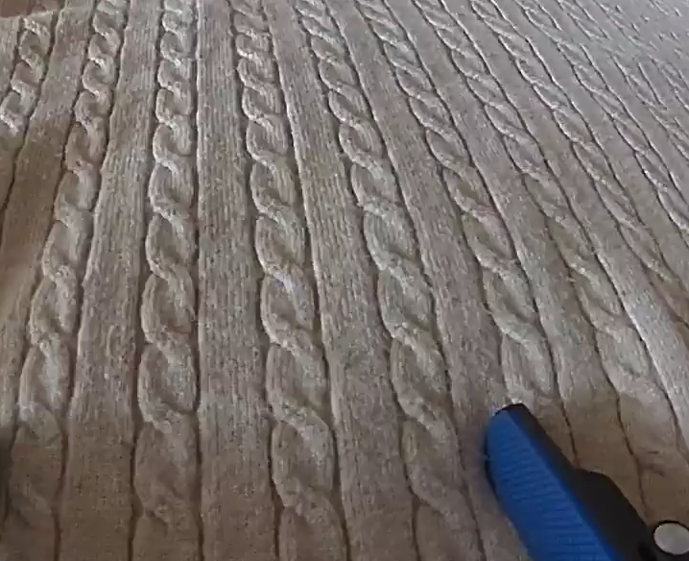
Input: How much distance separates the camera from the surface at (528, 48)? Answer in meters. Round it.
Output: Roughly 0.23 m
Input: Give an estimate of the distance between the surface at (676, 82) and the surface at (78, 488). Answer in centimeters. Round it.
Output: Roughly 29 cm
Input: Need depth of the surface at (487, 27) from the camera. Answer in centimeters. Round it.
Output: Roughly 24 cm
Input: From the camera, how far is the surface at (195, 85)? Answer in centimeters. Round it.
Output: Roughly 18 cm
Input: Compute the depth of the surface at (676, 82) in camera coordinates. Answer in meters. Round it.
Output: Roughly 0.24 m
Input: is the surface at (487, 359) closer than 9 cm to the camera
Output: No
